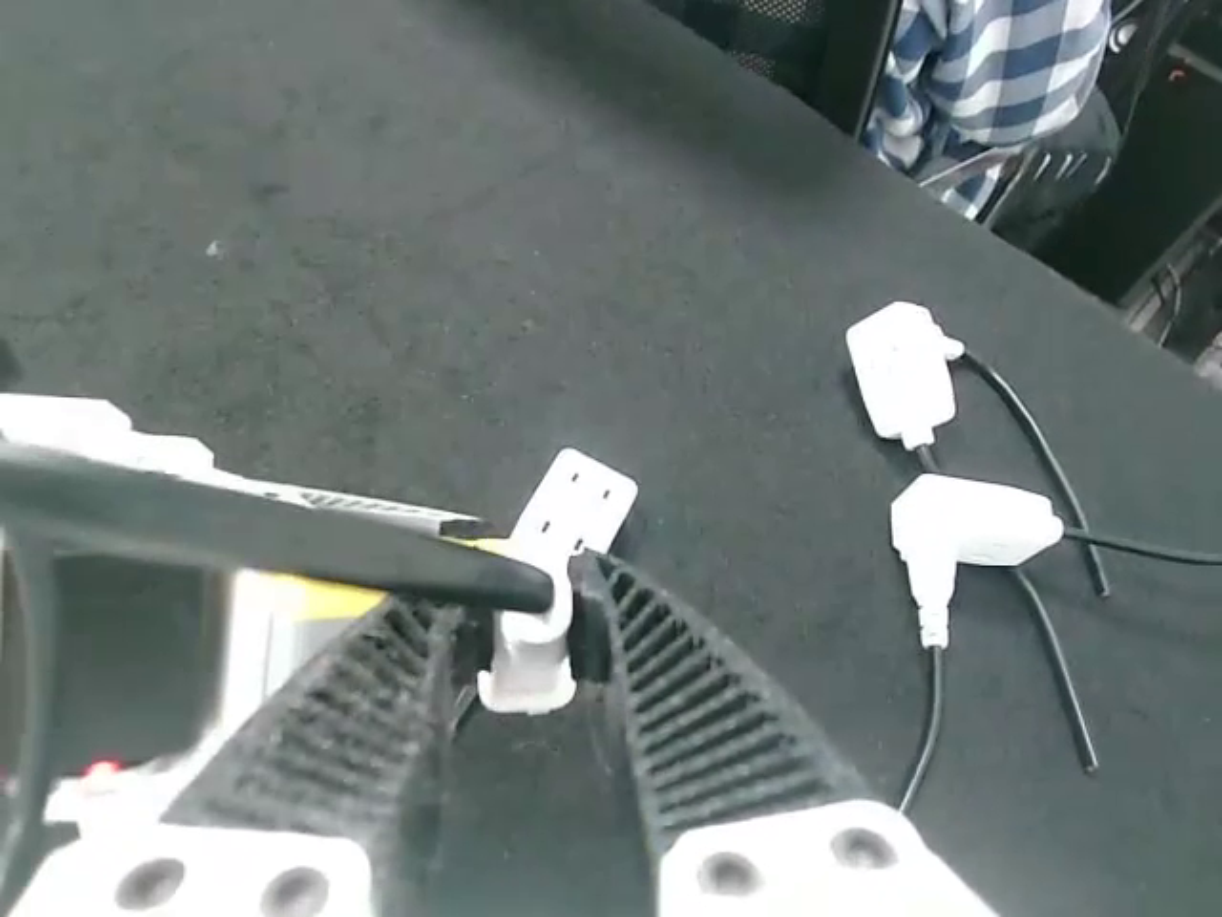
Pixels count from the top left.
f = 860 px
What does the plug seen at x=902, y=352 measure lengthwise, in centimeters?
around 5.5 centimetres
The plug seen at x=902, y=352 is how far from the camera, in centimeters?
around 33.4 centimetres
